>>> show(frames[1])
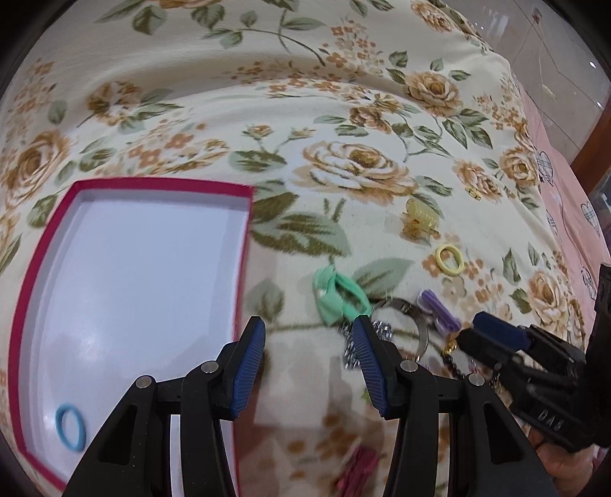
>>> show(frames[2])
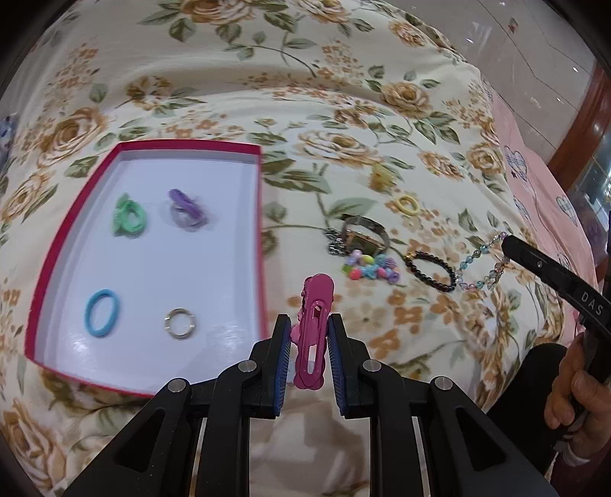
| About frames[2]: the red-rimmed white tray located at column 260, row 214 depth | 224 mm. |
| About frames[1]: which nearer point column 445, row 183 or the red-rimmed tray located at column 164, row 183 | The red-rimmed tray located at column 164, row 183. |
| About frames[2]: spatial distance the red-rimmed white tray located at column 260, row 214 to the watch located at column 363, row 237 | 105 mm. |
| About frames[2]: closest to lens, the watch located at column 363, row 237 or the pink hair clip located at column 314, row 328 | The pink hair clip. |
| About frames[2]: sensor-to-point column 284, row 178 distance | 294 mm. |
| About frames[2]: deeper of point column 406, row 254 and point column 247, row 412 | Point column 406, row 254. |
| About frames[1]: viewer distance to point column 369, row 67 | 351 mm. |
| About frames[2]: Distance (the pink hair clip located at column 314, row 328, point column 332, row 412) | 80 mm. |
